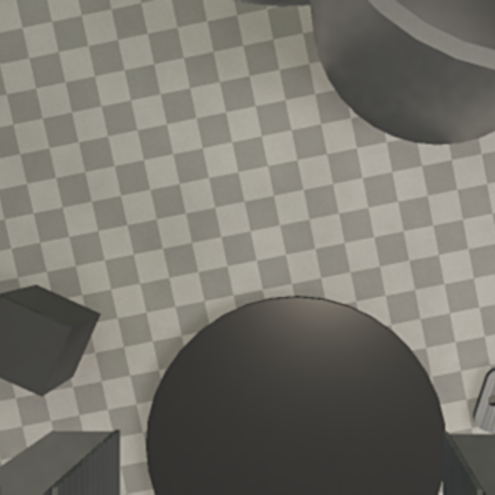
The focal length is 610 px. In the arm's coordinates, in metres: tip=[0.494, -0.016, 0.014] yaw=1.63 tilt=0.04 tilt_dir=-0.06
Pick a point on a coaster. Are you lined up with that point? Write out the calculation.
Coaster: pixel (296, 407)
Going straight down, the gripper lands at: (301, 374)
Gap right in the image ≈ -0.002 m
Gap up in the image ≈ -0.012 m
Image right, in the arm's axes = (cos(yaw), sin(yaw)) = (cos(1.63), sin(1.63)) = (-0.059, 0.998)
Image up, in the arm's axes = (-sin(yaw), cos(yaw)) = (-0.998, -0.059)
Move = gap right × image right + gap up × image up = -0.002 × (-0.059, 0.998) + (-0.012) × (-0.998, -0.059) = (0.012, -0.001) m
Target = tip + move = (0.494, -0.016) + (0.012, -0.001) = (0.506, -0.017) m
Length of the move = √(0.012² + (-0.001)²) = 0.012 m
Lined up (within 0.02 m)? 0.012 < 0.02, so yes
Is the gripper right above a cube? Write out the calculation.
Cube: pixel (35, 338)
Going straight down, the gripper lands at: (301, 374)
Gap right in the image ≈ -0.080 m
Gap up in the image ≈ 0.015 m
Image right, in the arm's axes = (cos(yaw), sin(yaw)) = (cos(1.63), sin(1.63)) = (-0.059, 0.998)
Image up, in the arm's axes = (-sin(yaw), cos(yaw)) = (-0.998, -0.059)
Move = gap right × image right + gap up × image up = -0.080 × (-0.059, 0.998) + 0.015 × (-0.998, -0.059) = (-0.010, -0.081) m
Target = tip + move = (0.494, -0.016) + (-0.010, -0.081) = (0.484, -0.097) m
Length of the move = √((-0.010)² + (-0.081)²) = 0.082 m
Lined up (within 0.02 m)? 0.082 ≥ 0.02, so no
